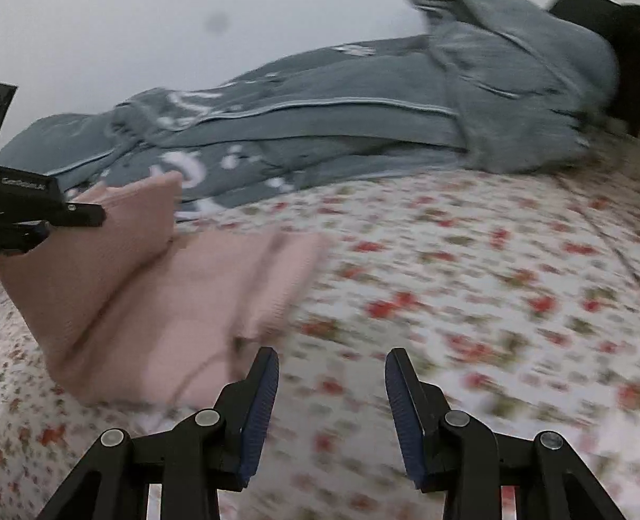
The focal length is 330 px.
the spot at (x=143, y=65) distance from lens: 66.0 centimetres
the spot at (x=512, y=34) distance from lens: 33.9 centimetres
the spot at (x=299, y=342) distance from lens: 23.6 centimetres
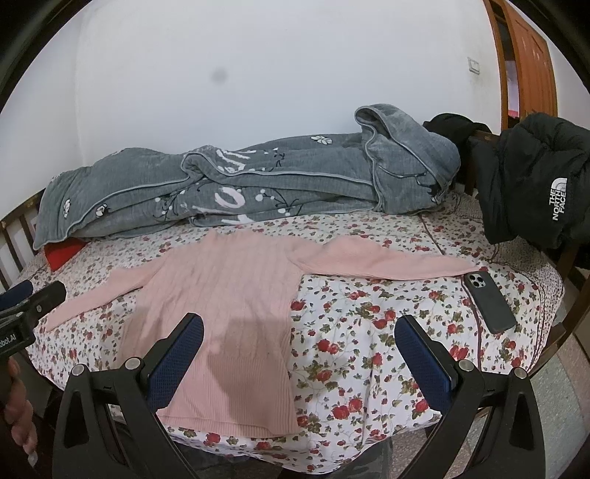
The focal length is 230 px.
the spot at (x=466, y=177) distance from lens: 66.1 centimetres
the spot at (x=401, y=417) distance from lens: 21.3 centimetres
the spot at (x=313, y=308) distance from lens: 36.2 centimetres
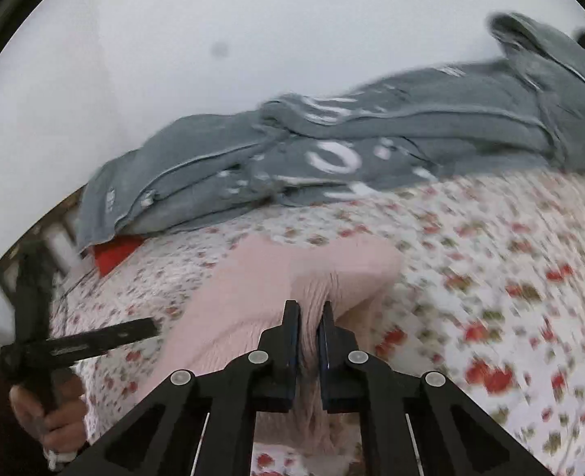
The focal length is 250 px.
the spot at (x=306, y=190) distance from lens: 52.1 centimetres
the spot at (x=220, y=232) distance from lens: 59.2 centimetres
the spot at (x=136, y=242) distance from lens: 83.3 centimetres
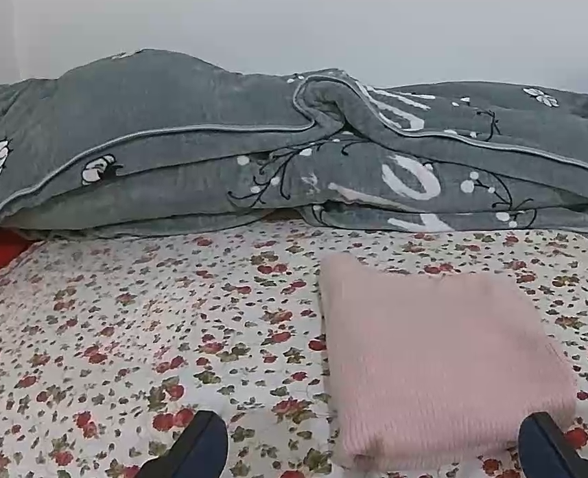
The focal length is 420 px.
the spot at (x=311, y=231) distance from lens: 69.0 centimetres
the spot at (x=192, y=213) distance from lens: 71.2 centimetres
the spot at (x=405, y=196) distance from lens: 64.5 centimetres
